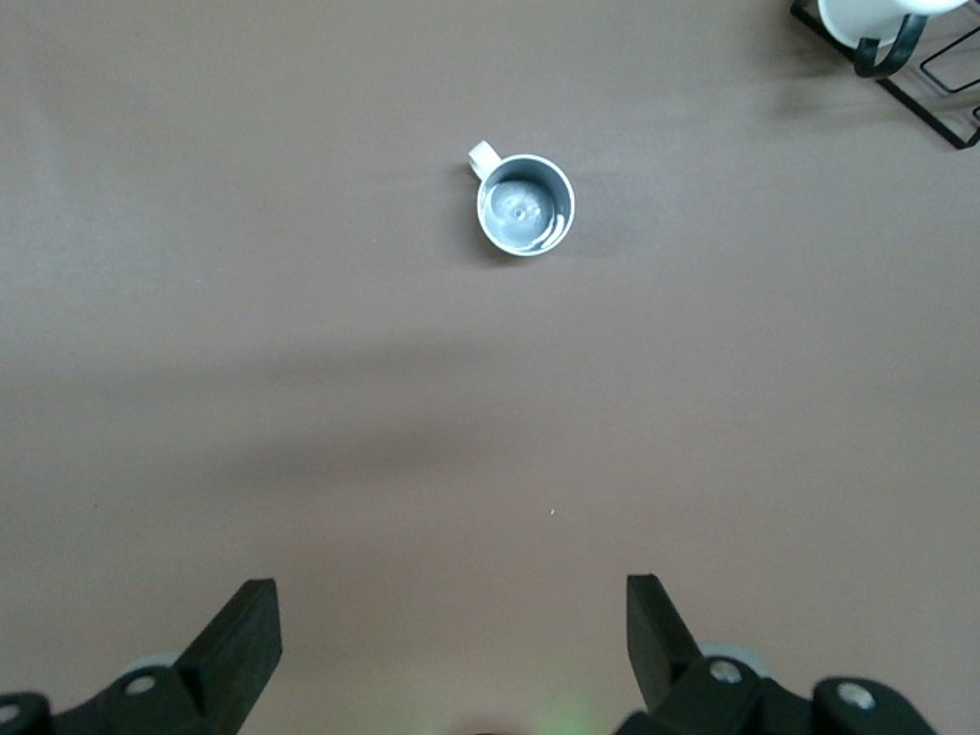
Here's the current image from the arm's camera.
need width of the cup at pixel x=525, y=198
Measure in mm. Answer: That'd be about 90 mm.
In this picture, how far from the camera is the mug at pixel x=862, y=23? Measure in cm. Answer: Around 48.3 cm.
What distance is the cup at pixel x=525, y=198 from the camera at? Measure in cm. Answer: It's 57.4 cm away.
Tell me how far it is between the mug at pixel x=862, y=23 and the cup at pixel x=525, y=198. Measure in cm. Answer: Around 31.1 cm, point to point.
